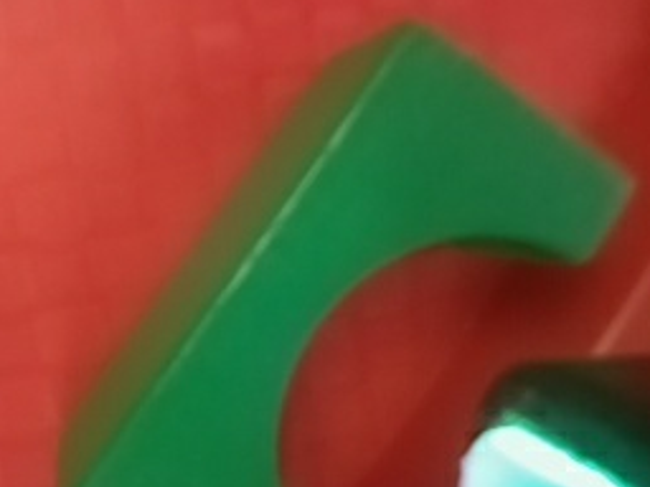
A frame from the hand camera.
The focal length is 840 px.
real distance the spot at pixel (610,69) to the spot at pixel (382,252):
5.6 cm
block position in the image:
(239,338)
